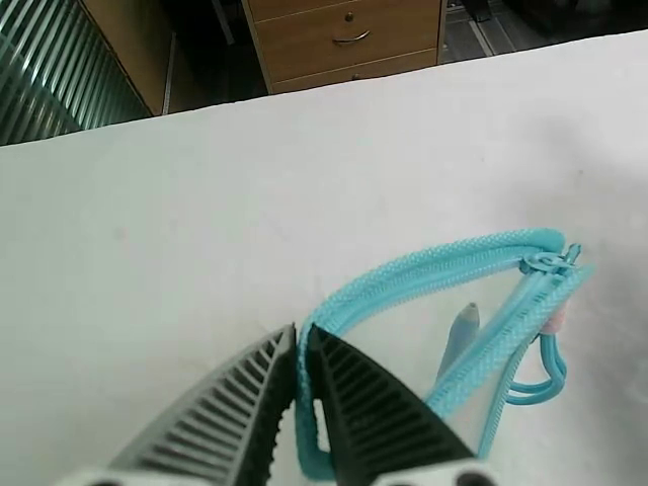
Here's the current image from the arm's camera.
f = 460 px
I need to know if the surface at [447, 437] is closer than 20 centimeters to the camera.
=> yes
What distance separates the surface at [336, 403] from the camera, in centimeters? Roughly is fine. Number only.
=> 10
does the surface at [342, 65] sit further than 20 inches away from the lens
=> yes
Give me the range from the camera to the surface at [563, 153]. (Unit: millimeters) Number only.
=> 384
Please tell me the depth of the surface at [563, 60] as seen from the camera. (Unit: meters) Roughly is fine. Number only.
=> 0.44
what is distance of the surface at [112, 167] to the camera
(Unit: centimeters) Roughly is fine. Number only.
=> 44
